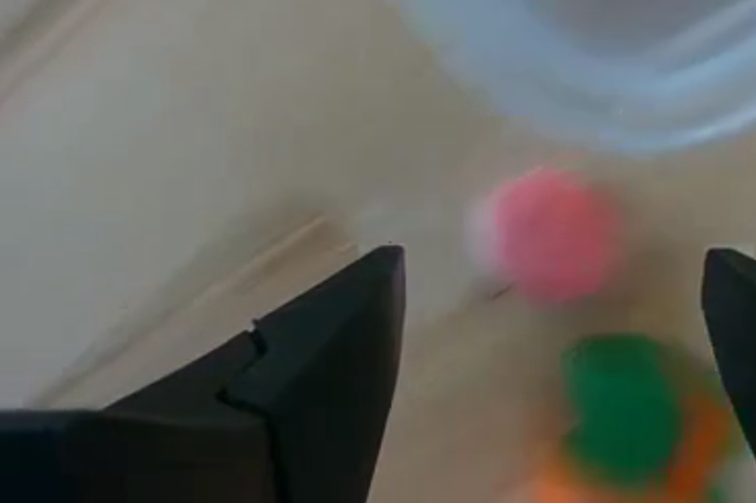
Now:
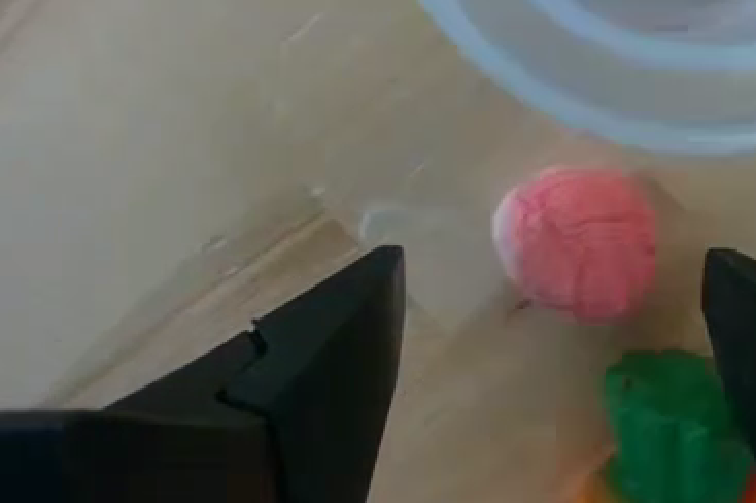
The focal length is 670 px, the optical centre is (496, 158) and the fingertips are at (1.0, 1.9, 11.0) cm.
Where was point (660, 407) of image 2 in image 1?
[617, 383]
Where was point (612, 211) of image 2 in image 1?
[577, 209]
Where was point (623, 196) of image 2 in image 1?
[586, 197]
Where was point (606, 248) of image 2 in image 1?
[572, 243]
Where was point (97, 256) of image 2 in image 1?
[112, 251]
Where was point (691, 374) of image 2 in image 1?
[646, 354]
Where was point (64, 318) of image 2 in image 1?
[79, 308]
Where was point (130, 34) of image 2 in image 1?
[156, 53]
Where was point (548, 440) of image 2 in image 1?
[518, 412]
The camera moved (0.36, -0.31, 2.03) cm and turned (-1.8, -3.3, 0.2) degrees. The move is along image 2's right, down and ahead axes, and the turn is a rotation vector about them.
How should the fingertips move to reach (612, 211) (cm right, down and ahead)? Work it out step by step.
Same point in image 1: (577, 209)
Lens distortion: small
Corrected for the turn = (577, 209) rotated by (1.8, 3.3, -0.2) degrees = (616, 188)
Parallax in y = 188 − 211 = -23 px
Pixels from centre = 188 − 158 = 30 px
Depth = (focal length × move down − pixels from centre × move ahead) / parallax = (670 × (-0.31) − 30 × 2.03) / (-23) = (-207.7 − 60.9) / (-23) = -268.6 / (-23) = 11.7 cm
Right of the camera = (x − centre x) × depth / focal length = (612 − 496) × 11.7 / 670 = 2.0 cm
Down from the camera = (y − centre y) × depth / focal length = (211 − 158) × 11.7 / 670 = 0.9 cm
From the fingertips = (right, down, depth) − fingertips = (2.0, 0.9, 11.7) − (1.0, 1.9, 11.0) = (1.0, -1.0, 0.7) cm
Between the fingers? maybe
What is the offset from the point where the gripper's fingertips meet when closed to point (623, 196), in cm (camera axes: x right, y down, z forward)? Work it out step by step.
Same point in image 1: (586, 197)
Lens distortion: small
Corrected for the turn = (586, 197) rotated by (1.8, 3.3, -0.2) degrees = (626, 176)
Parallax in y = 176 − 196 = -20 px
Pixels from centre = 176 − 158 = 18 px
Depth = (focal length × move down − pixels from centre × move ahead) / parallax = (670 × (-0.31) − 18 × 2.03) / (-20) = (-207.7 − 36.54) / (-20) = -244.24 / (-20) = 12.2 cm
Right of the camera = (x − centre x) × depth / focal length = (623 − 496) × 12.2 / 670 = 2.3 cm
Down from the camera = (y − centre y) × depth / focal length = (196 − 158) × 12.2 / 670 = 0.7 cm
From the fingertips = (right, down, depth) − fingertips = (2.3, 0.7, 12.2) − (1.0, 1.9, 11.0) = (1.3, -1.2, 1.2) cm
Between the fingers? no
